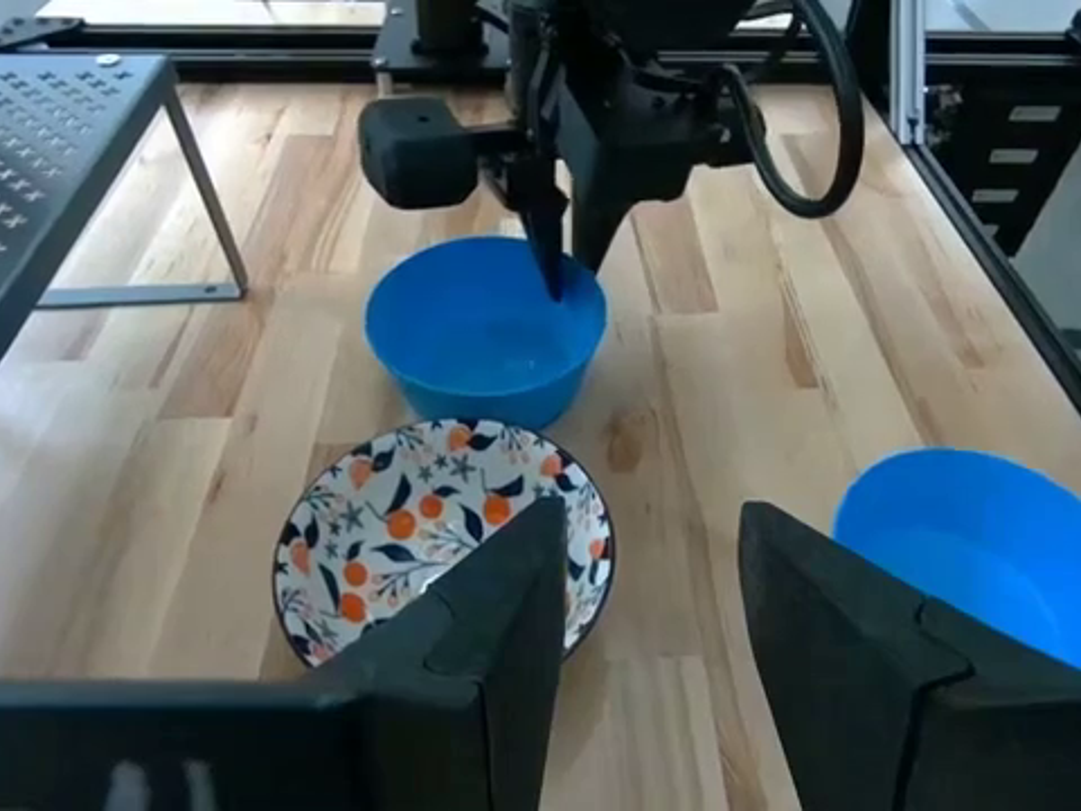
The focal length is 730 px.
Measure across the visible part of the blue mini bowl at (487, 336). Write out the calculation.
Physical size ≈ 11.8 cm
Opposite edges: (363, 316), (600, 341)
Size in pixels = √((600 − 363)² + (341 − 316)²) = 238 px
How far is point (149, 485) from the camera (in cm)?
34.0
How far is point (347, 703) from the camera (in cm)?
3.4
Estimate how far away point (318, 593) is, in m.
0.27
